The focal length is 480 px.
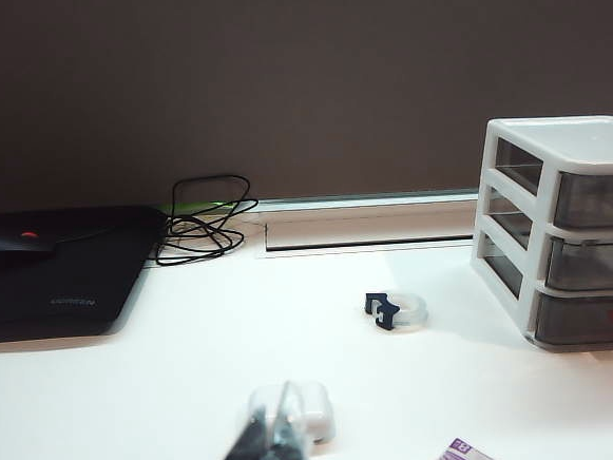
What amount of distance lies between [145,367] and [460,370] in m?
0.253

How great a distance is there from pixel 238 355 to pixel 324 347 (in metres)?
0.072

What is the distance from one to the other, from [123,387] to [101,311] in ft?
0.301

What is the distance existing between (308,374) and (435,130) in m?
0.430

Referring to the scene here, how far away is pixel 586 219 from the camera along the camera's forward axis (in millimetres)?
355

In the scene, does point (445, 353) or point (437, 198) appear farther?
point (437, 198)

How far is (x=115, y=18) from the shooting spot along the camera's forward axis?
590mm

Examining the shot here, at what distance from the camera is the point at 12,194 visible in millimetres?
669

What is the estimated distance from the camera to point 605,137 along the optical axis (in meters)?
0.401

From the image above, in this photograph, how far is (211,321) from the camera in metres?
0.451

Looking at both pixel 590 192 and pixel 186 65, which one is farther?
pixel 186 65

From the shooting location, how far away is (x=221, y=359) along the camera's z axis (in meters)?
0.399

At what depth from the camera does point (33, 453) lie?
0.317m

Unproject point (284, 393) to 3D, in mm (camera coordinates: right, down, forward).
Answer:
(-15, 112, 329)

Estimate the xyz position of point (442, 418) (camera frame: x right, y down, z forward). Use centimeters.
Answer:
(9.4, 13.1, 33.0)

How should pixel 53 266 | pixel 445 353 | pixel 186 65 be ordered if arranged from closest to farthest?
pixel 445 353, pixel 53 266, pixel 186 65

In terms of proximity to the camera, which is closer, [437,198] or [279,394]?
[279,394]

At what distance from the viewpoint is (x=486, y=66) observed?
641 millimetres

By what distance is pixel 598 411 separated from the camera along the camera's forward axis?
1.080 ft

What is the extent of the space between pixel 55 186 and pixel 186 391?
43.7 cm

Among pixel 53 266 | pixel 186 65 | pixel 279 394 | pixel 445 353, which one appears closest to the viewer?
pixel 279 394

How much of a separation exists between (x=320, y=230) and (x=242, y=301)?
0.640 feet

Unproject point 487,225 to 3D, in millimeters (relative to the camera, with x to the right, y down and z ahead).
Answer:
(183, -5, 480)
